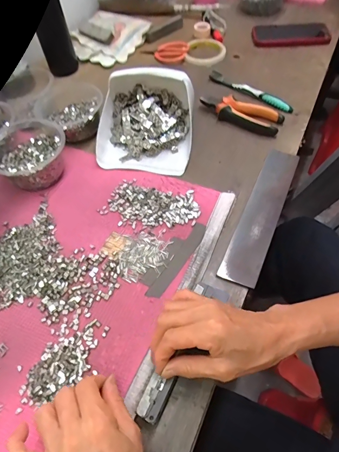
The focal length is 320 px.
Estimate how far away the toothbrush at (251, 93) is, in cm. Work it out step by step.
Edge pixels: (210, 74), (293, 110)
Physical size parallel to the image plane ≈ 17.6 cm
Apparent size = √((293 − 210)² + (110 − 74)²) = 90 px
Depth = focal length × physical size ÷ apparent size = 320 × 17.6 ÷ 90 = 62.6 cm
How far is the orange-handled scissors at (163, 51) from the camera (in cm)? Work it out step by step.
Edge pixels: (143, 52), (188, 43)
Physical size parallel to the image plane ≈ 10.4 cm
Apparent size = √((188 − 143)² + (52 − 43)²) = 46 px
Depth = focal length × physical size ÷ apparent size = 320 × 10.4 ÷ 46 = 72.3 cm
